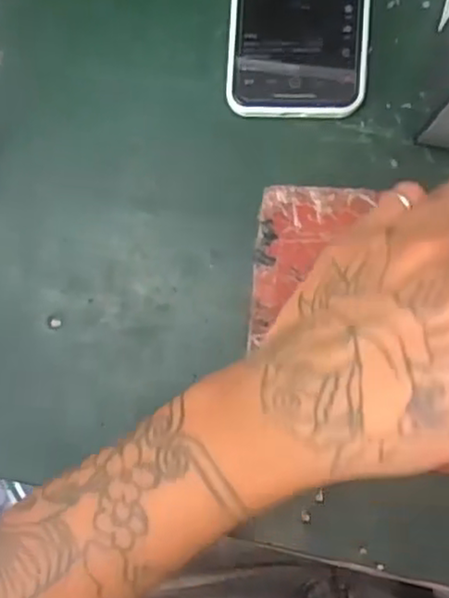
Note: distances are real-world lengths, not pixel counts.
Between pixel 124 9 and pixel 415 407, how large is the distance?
28.0cm

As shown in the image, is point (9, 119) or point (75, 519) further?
point (9, 119)

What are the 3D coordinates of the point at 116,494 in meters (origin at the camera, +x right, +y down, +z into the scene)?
(-0.043, 0.078, 0.255)

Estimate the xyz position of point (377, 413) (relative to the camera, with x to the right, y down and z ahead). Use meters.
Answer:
(0.053, 0.041, 0.240)

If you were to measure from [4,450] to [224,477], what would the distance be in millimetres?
175

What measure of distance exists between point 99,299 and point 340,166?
153 millimetres

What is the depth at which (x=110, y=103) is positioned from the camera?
1.233 feet

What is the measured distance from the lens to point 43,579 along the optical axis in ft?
0.835

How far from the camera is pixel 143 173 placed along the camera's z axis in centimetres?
36.9

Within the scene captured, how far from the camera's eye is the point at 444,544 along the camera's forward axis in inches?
20.08

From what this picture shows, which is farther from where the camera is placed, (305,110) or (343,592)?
(343,592)

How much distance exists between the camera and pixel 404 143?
37.4 centimetres

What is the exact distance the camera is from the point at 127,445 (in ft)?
0.875

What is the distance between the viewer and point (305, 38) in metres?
0.369

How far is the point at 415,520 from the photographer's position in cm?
51.8

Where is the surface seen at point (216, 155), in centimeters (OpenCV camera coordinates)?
(-0.6, -8.0, 37.2)

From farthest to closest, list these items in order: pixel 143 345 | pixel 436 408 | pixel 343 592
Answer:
pixel 343 592, pixel 143 345, pixel 436 408

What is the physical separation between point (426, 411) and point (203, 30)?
25.0 centimetres

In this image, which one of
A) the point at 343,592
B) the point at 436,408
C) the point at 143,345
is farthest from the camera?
the point at 343,592

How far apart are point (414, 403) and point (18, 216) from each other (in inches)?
9.71

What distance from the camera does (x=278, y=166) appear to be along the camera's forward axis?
37.5 cm

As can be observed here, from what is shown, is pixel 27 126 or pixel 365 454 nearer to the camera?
pixel 365 454

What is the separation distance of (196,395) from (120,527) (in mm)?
60
